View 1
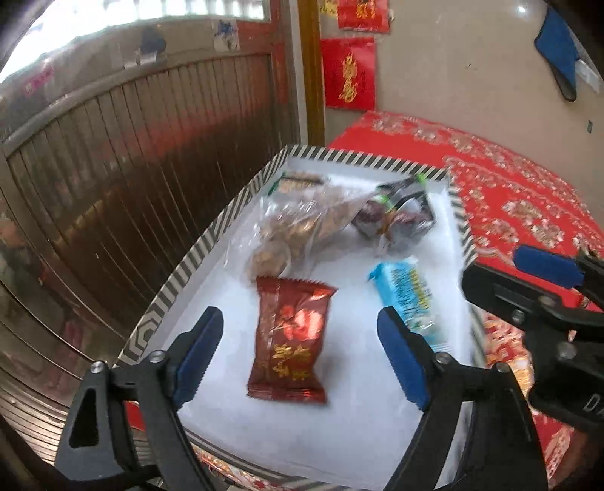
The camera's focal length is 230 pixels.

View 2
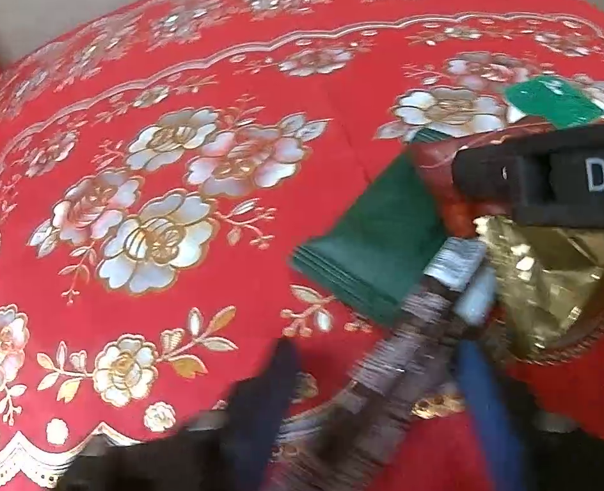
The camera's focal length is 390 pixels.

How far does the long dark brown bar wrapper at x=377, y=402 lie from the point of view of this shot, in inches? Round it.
Somewhere near 4 in.
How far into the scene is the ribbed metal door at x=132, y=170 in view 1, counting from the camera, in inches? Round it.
Looks like 11 in.
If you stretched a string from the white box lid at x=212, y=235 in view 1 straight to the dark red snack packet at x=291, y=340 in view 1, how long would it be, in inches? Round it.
5 in or so.
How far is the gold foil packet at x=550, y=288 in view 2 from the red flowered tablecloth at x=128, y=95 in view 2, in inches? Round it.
My estimate is 11 in.
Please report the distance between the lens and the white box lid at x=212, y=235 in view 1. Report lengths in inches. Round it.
Around 7 in.
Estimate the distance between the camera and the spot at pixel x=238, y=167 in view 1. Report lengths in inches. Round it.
About 19 in.
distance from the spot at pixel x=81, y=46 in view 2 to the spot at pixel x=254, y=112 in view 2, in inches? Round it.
That's roughly 13 in.
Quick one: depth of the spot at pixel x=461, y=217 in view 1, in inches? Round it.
Roughly 7 in from the viewpoint.
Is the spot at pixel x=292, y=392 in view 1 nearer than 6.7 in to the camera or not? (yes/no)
yes
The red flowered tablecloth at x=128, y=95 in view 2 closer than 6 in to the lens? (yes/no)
no
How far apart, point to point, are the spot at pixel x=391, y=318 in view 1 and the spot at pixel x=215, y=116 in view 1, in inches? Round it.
Estimated: 18 in.
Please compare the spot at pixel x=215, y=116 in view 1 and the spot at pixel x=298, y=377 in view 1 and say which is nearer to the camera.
The spot at pixel x=298, y=377 in view 1, I think.
